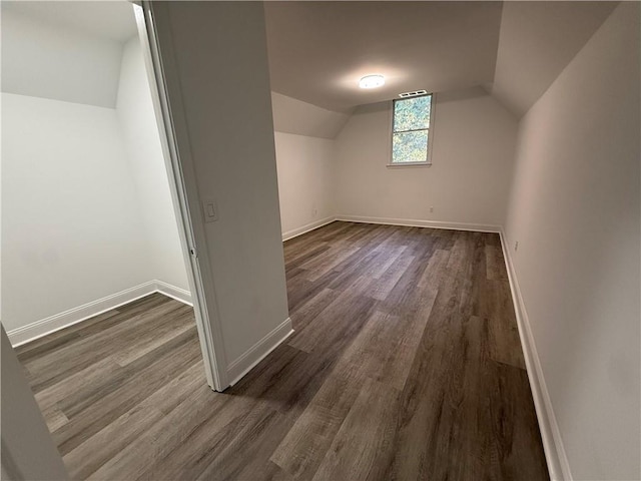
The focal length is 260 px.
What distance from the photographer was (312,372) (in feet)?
5.49

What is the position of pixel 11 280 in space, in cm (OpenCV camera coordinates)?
(-239, 31, 199)

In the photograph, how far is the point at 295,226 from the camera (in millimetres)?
4996

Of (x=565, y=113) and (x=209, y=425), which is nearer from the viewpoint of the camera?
(x=209, y=425)

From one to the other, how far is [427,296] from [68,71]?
3.55 m

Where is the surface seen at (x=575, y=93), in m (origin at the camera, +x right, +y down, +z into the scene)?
(1.42, -0.82, 1.44)

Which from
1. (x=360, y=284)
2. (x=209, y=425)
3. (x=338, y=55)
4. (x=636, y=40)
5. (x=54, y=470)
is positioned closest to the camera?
(x=54, y=470)

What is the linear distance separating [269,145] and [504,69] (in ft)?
8.54

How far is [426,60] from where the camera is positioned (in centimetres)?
264

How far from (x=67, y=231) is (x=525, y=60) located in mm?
4038

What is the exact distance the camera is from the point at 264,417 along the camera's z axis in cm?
138

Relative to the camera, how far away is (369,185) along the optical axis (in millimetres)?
5629

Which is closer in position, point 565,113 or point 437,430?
point 437,430

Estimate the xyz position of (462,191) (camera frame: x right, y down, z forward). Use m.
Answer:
(2.61, -0.90, 4.75)

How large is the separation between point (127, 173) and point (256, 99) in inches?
72.8

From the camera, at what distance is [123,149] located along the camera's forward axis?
2480 millimetres

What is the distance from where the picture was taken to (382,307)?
240 centimetres

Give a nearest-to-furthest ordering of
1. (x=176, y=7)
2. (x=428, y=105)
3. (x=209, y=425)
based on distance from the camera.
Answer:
(x=176, y=7), (x=209, y=425), (x=428, y=105)

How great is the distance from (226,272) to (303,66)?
223 cm

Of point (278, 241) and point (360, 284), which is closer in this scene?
point (278, 241)

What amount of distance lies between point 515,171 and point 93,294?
5.36 metres

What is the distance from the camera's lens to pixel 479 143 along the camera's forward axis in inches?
174

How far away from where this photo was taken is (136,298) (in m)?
2.75
